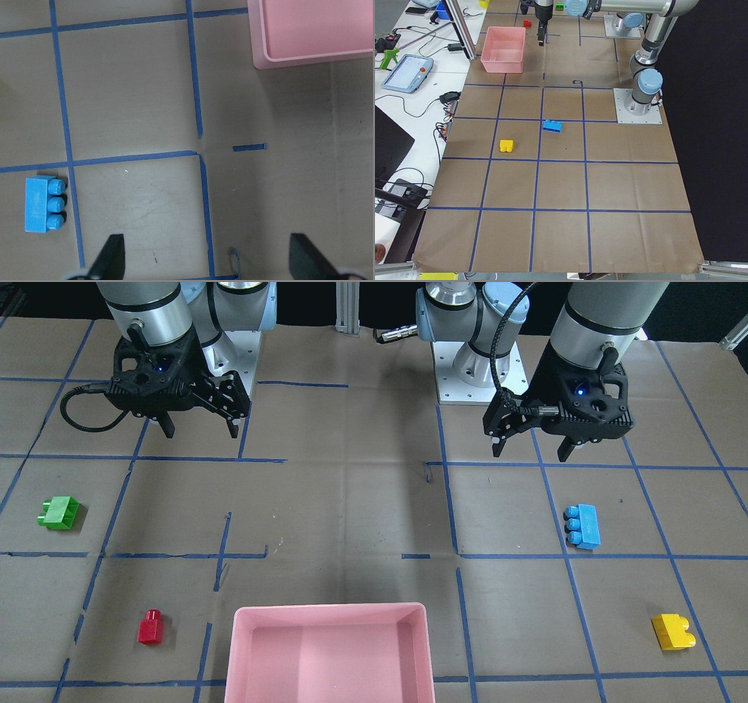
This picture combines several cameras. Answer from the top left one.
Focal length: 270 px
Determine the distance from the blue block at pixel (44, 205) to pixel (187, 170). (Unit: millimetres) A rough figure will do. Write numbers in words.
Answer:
Two hundred fifty-nine millimetres.
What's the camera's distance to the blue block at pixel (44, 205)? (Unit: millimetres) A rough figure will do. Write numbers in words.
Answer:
Four hundred seventy-seven millimetres.
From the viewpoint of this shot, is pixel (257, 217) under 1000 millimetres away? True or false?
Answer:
True.
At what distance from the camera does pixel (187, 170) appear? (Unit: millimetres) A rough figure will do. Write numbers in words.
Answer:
Five hundred one millimetres.
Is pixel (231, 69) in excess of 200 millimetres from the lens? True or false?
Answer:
True.
